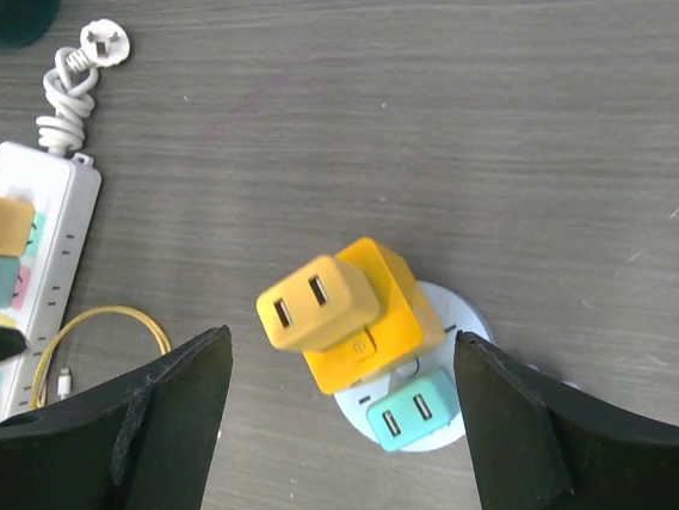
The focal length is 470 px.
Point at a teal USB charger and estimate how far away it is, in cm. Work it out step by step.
Pixel: (424, 406)
Edges: (402, 386), (428, 435)
Span in pixels = √((428 - 402)² + (435 - 386)²) = 55 px
True span ≈ 2.6 cm
Distance = focal length · true span / span in pixels = 470 · 2.6 / 55 = 22.2 cm
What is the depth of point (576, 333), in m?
0.280
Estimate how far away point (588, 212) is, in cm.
27.9
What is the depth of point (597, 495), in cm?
6.2
